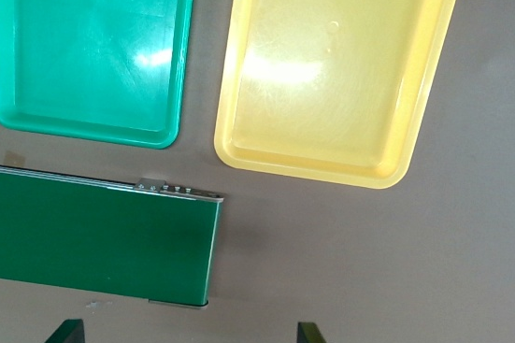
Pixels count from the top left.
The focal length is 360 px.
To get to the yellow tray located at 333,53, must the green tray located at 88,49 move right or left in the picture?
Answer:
right
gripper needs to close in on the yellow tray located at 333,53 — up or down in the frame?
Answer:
up
